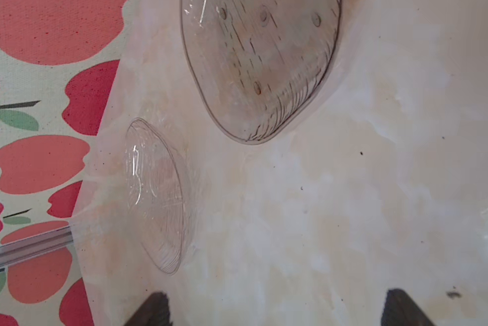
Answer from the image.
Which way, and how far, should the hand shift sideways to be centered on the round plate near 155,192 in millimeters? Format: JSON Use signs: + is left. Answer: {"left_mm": 134}
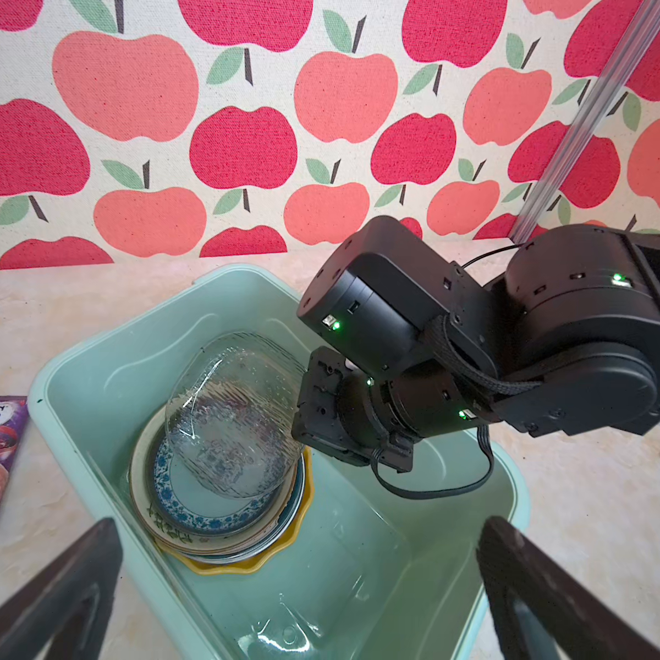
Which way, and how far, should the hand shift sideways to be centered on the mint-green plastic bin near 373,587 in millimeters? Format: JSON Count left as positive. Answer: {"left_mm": -82}
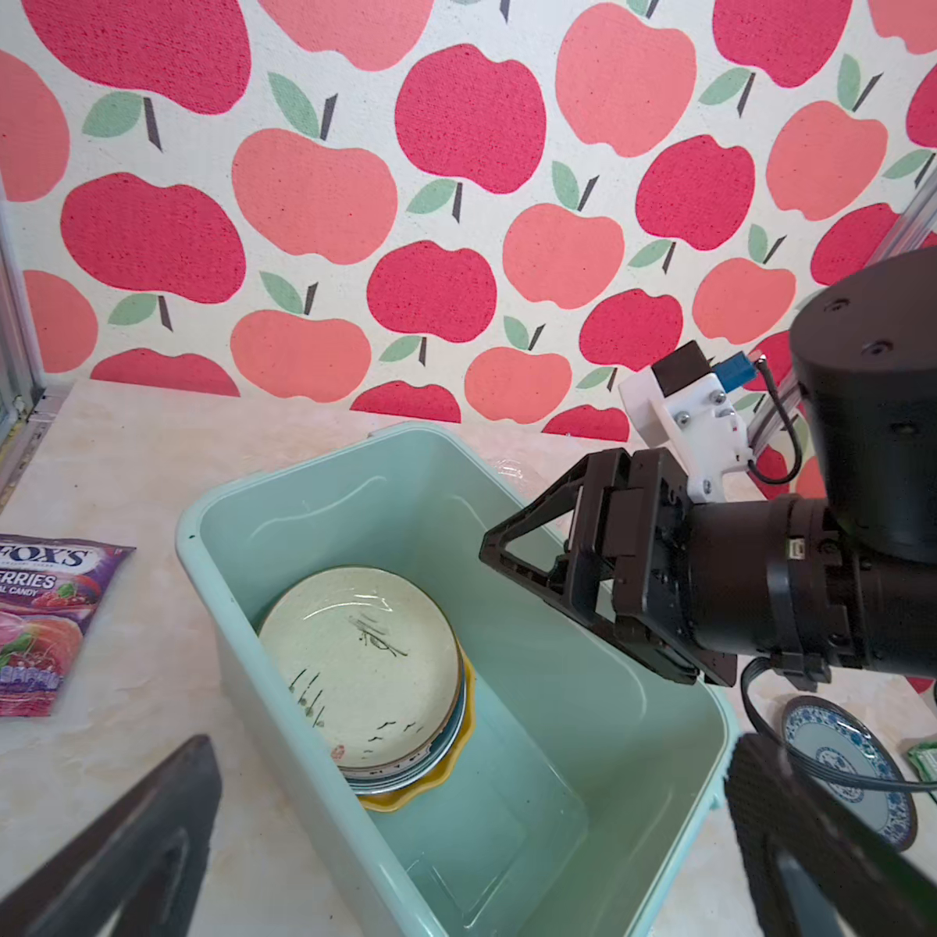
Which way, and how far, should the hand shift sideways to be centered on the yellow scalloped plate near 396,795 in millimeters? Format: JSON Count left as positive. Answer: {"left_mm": 60}
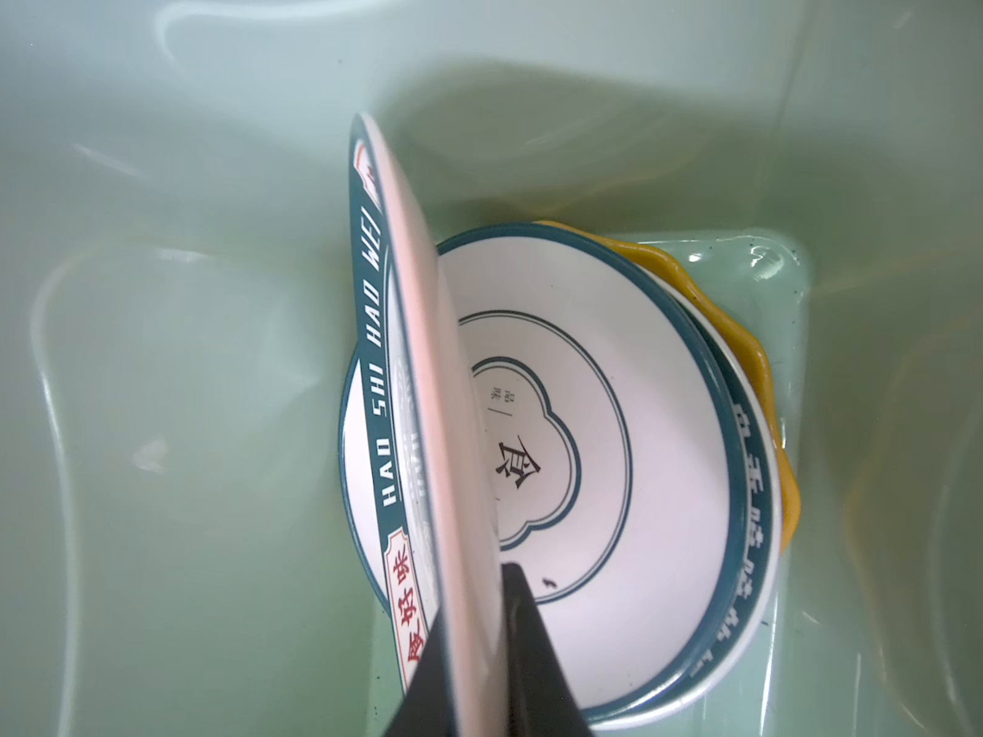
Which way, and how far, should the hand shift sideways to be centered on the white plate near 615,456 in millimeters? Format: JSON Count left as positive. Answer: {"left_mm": -44}
